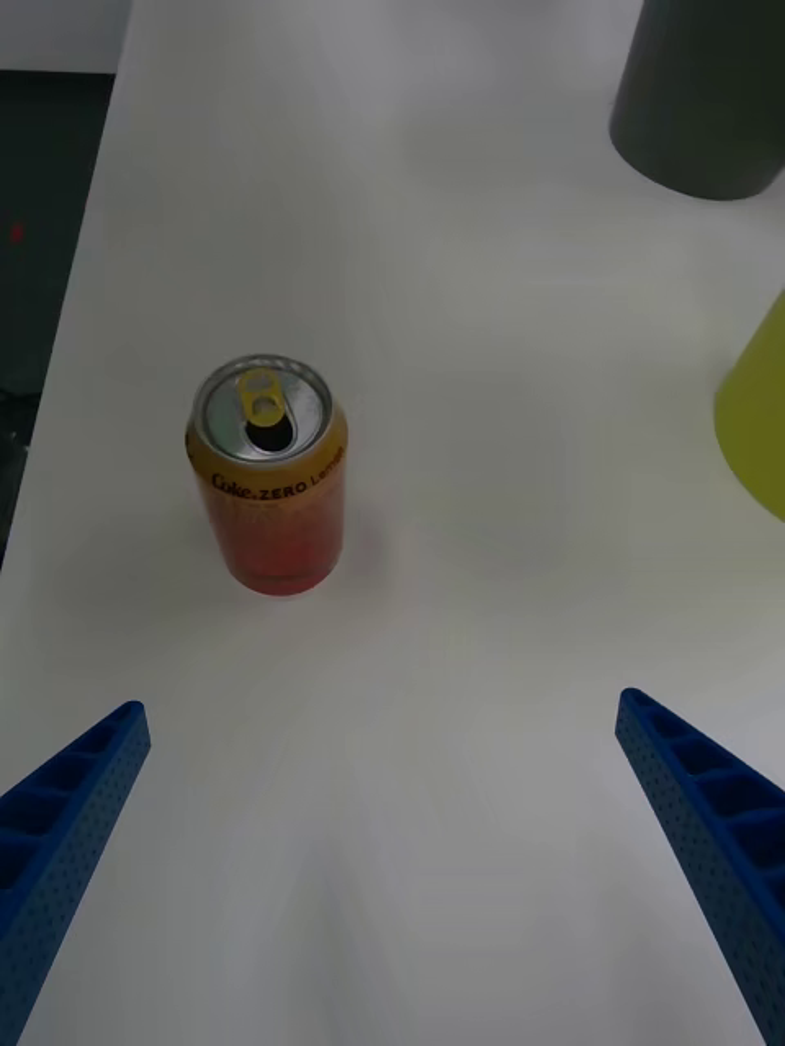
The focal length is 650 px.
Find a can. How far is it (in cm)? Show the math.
Location: (269, 460)
Endpoints: (197, 474), (344, 474)
Span in pixels = 344 − 197 = 147 px
True span ≈ 5.9 cm
Depth = focal length × true span ÷ span in pixels = 650 × 5.9 ÷ 147 = 26.1 cm
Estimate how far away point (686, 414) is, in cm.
43.1
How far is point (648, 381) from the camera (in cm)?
44.3
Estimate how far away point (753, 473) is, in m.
0.397
